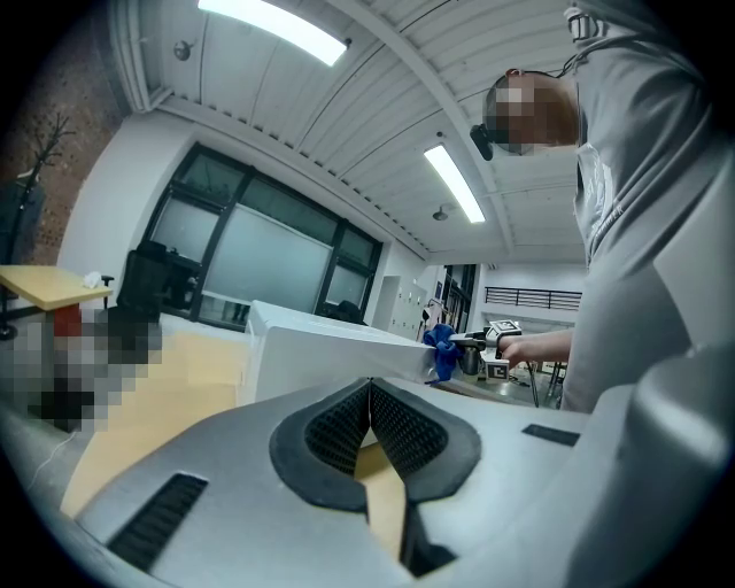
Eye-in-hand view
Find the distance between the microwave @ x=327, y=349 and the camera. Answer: Looks like 0.25 metres.
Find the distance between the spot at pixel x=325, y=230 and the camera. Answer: Looks like 2.96 metres.
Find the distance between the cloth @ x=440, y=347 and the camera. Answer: Looks like 0.44 metres.
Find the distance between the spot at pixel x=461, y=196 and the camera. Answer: Looks like 1.67 metres.
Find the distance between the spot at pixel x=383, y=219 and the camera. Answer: Looks like 3.10 metres.
